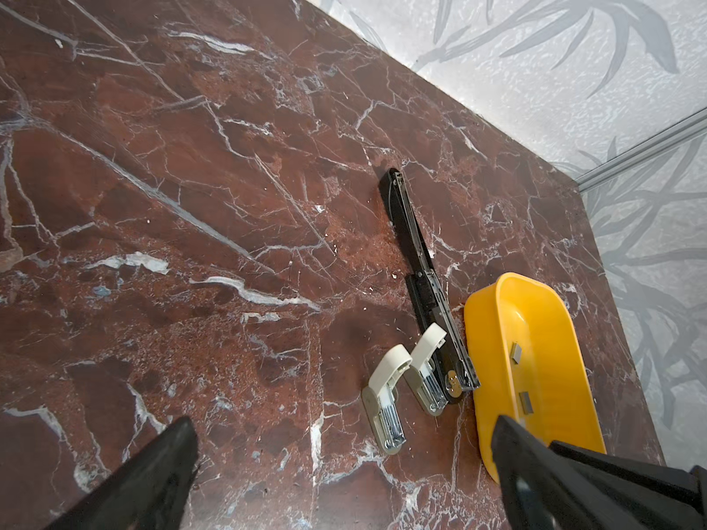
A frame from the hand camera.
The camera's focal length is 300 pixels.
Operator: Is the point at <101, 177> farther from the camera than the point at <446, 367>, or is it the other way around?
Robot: point at <446, 367>
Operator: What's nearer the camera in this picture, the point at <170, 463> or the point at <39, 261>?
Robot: point at <170, 463>
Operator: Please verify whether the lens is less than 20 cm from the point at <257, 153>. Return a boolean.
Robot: false
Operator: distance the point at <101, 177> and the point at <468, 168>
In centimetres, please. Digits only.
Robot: 54.1
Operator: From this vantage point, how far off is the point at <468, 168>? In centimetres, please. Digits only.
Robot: 56.3
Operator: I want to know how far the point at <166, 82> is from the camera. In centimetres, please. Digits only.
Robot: 30.9
